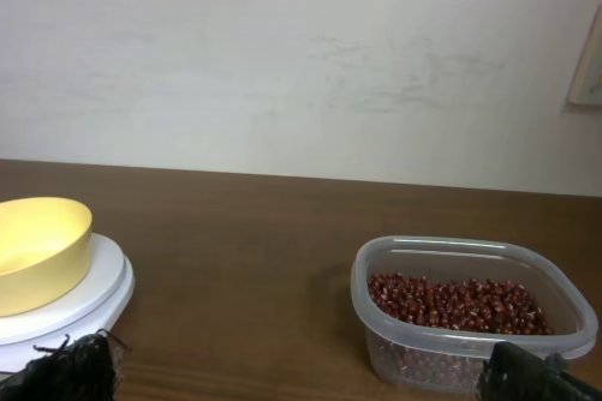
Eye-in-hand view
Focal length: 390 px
<question>Bucketing x into two bins where bin 0 is the right half, which does the bowl near (428, 358) fall in, column 0 or column 1?
[A] column 1
[B] column 0</question>
<answer>B</answer>
<question>If you stood beside the camera facing the same way as the lens, which side is the bowl near (428, 358) on, right or left?
[A] right
[B] left</question>
<answer>A</answer>
